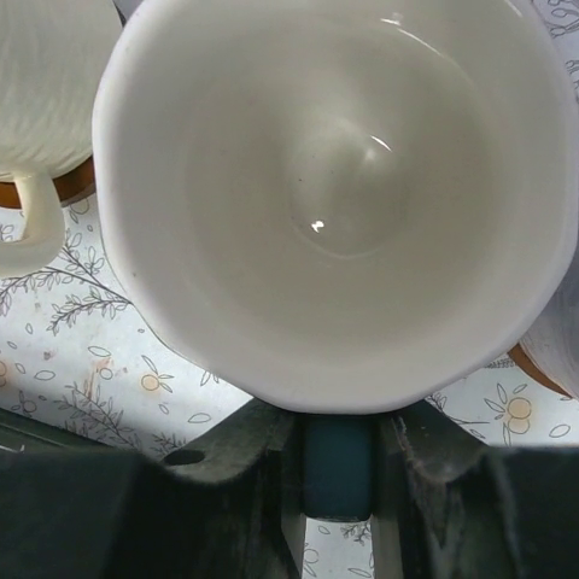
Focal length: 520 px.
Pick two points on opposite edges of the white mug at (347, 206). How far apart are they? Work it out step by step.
Physical span ~ 7.8 cm
Edges: (100, 206), (577, 206)
Apparent span = 577 - 100 = 477 px
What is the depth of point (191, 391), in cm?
25.0
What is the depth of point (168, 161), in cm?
9.0
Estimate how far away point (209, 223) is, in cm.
9.8
